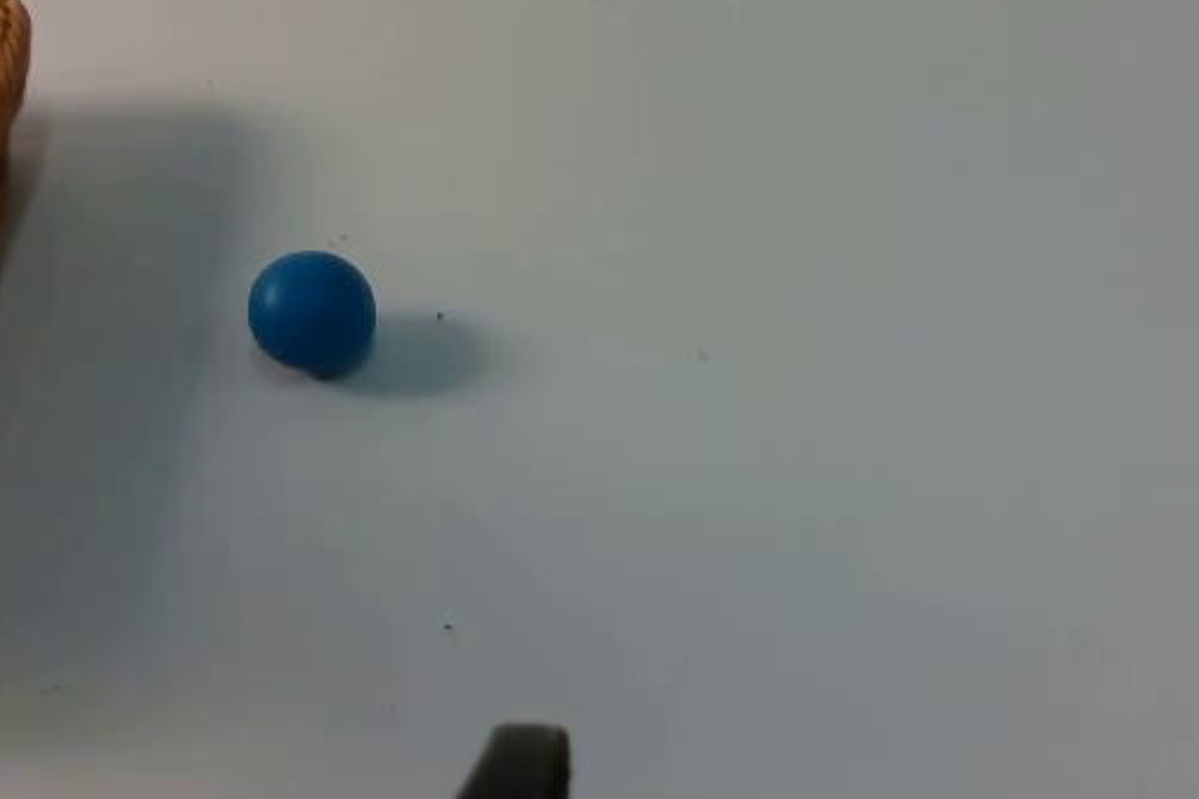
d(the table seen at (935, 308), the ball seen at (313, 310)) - 225 millimetres
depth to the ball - 489 millimetres
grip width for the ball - 44 millimetres
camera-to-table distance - 534 millimetres
